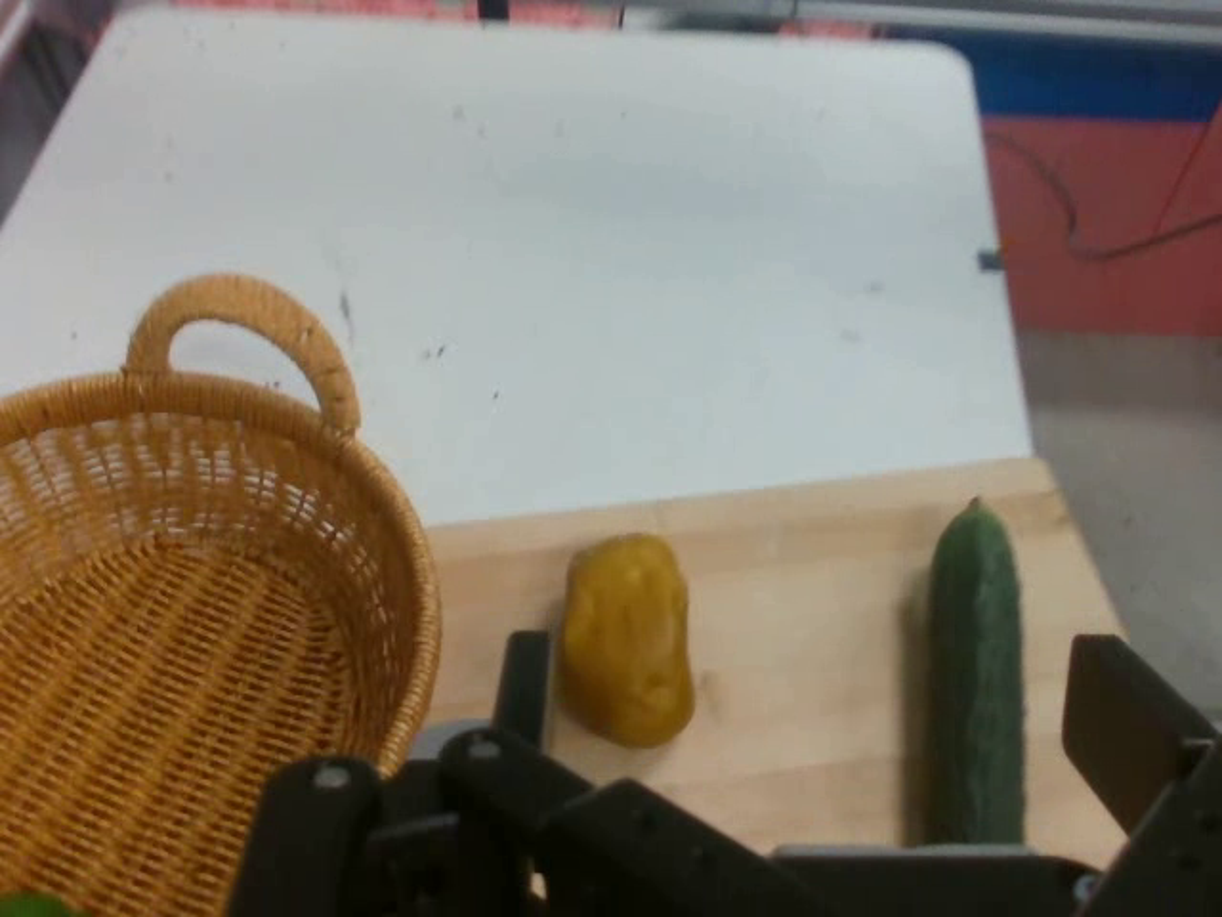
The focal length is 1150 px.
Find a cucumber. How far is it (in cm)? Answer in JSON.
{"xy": [974, 669], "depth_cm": 46.7}
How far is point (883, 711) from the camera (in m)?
0.493
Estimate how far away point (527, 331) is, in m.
0.635
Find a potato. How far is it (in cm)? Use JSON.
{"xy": [629, 640], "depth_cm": 45.8}
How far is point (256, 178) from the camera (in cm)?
70.8
